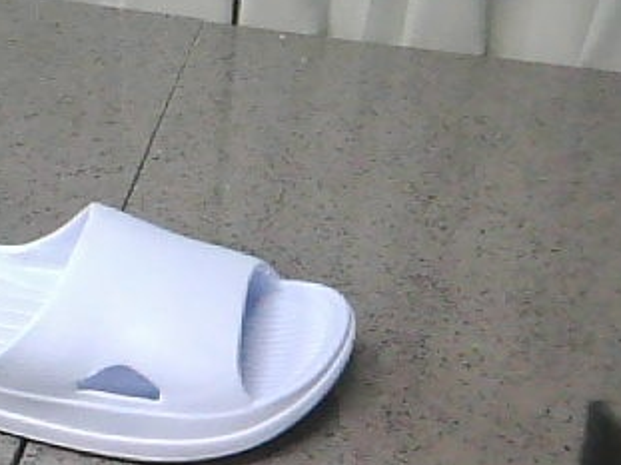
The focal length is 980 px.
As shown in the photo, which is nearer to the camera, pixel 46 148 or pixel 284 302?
pixel 284 302

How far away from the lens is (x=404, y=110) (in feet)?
2.16

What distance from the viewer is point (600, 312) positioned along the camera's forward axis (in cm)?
49.7

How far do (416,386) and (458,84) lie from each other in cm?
32.2

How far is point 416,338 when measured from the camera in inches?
18.25

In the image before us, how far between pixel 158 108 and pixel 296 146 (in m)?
0.09

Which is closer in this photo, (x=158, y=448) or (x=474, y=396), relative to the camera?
(x=158, y=448)

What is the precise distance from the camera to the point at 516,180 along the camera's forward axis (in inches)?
23.56

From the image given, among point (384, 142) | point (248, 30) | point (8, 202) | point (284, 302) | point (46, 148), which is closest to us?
point (284, 302)

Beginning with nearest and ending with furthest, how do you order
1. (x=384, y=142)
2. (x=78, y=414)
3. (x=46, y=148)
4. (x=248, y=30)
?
(x=78, y=414)
(x=46, y=148)
(x=384, y=142)
(x=248, y=30)

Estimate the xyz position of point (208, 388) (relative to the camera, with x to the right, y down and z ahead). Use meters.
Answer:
(-0.039, 0.060, 0.374)

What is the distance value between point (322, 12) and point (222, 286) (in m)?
0.39

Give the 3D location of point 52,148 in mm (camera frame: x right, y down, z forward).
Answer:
(-150, -49, 565)

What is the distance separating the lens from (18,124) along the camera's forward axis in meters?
0.58

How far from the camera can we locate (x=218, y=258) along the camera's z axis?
417 millimetres

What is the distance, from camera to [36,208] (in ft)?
1.68

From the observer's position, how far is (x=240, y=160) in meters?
0.58

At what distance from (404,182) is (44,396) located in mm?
280

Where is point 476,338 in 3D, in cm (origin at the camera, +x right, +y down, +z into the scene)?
(7.8, 5.0, 46.9)

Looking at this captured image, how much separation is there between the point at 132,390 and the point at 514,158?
0.34m

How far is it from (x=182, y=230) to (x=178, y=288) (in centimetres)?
12.2

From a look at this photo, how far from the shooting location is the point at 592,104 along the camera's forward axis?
0.70 m

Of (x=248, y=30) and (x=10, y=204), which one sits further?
(x=248, y=30)
